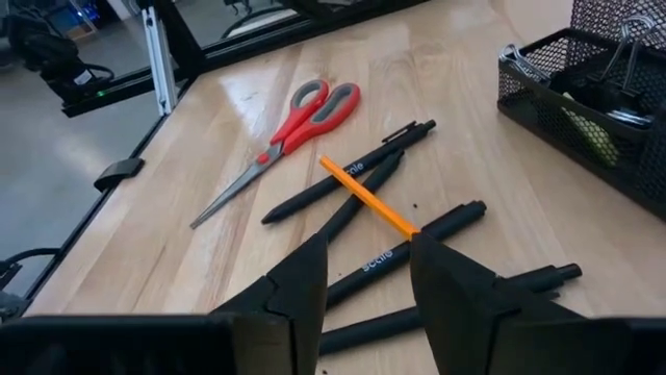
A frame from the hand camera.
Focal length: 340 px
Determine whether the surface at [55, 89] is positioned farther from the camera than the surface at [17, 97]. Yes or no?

No

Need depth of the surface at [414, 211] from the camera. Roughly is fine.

Close to 204 millimeters.

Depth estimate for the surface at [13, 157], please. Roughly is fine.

Roughly 3117 millimeters.

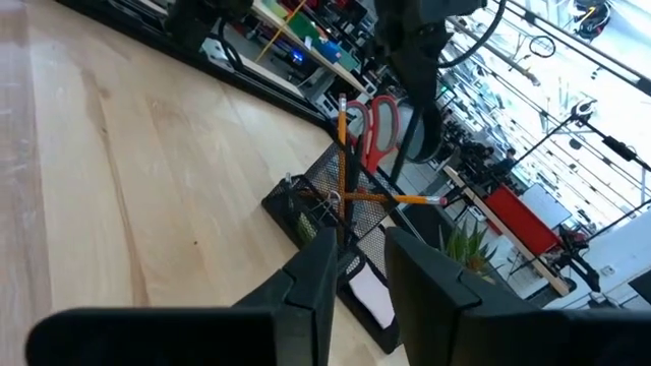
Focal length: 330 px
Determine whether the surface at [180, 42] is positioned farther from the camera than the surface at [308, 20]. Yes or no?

No

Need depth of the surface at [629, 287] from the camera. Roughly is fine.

Close to 2013 millimeters.

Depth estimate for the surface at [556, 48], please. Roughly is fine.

Roughly 3444 millimeters.

